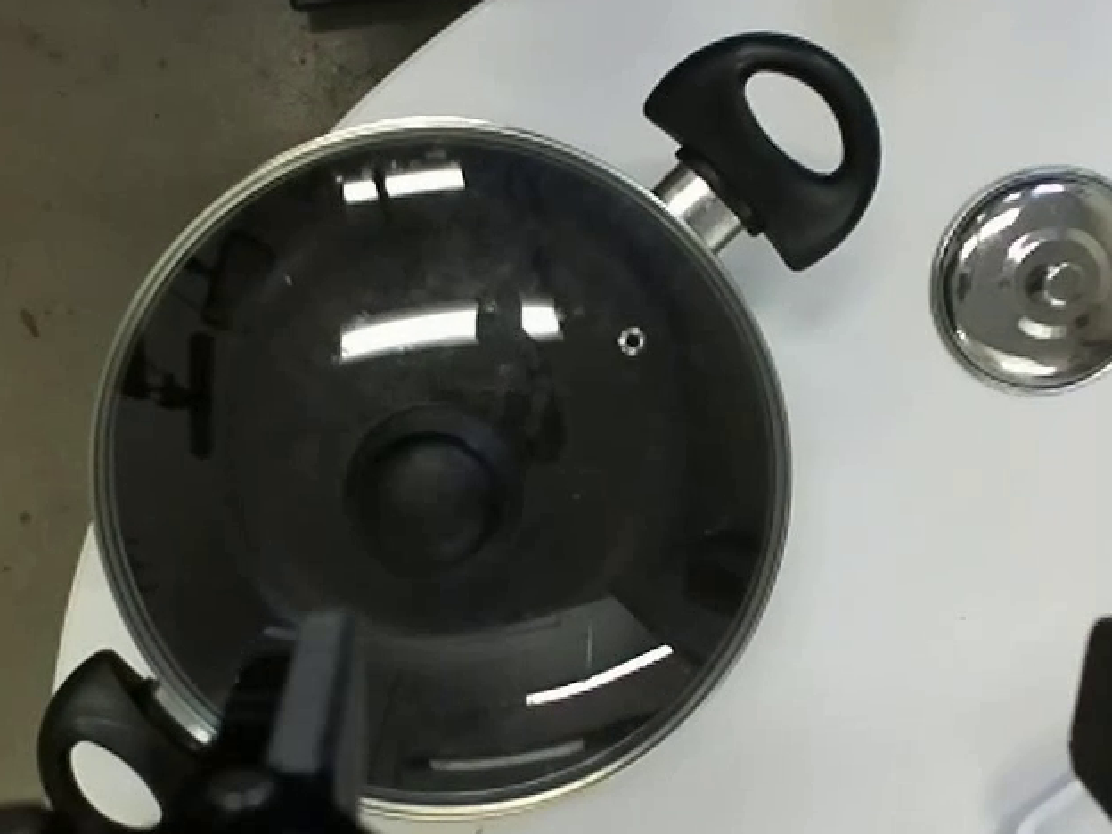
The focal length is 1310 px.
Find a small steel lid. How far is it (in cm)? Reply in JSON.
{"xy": [1043, 282], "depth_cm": 53.5}
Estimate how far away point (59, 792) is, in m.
0.500
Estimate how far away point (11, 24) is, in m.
1.272
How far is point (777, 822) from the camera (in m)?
0.594
